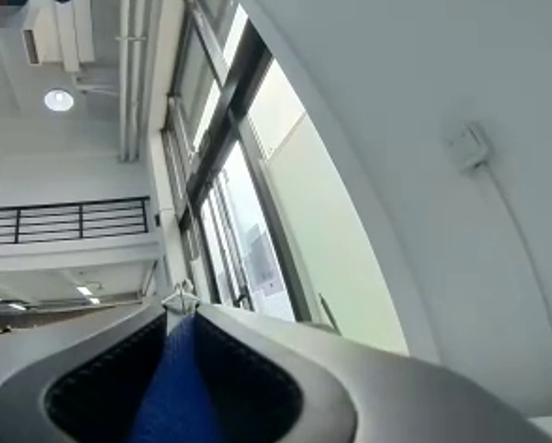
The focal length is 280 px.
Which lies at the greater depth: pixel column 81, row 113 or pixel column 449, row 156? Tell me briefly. Farther: pixel column 81, row 113
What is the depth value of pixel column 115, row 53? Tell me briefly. Maybe 3.58 metres.
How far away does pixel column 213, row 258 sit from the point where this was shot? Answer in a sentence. The depth is 3.16 metres.
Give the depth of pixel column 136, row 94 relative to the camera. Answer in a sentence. I'd estimate 4.07 metres.
